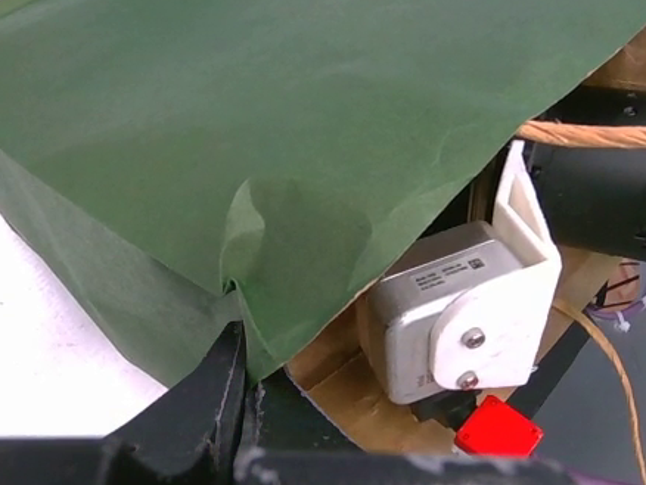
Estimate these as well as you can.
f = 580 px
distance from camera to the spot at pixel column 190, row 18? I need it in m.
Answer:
About 0.21 m.
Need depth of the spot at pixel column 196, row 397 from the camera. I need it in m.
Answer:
About 0.09 m.
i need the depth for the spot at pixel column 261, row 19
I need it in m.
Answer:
About 0.19 m.
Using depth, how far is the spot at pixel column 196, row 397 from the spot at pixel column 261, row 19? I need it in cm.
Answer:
About 14 cm.
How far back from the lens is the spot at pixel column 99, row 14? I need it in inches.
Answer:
About 9 in.
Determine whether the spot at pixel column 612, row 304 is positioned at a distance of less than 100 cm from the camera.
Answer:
Yes.
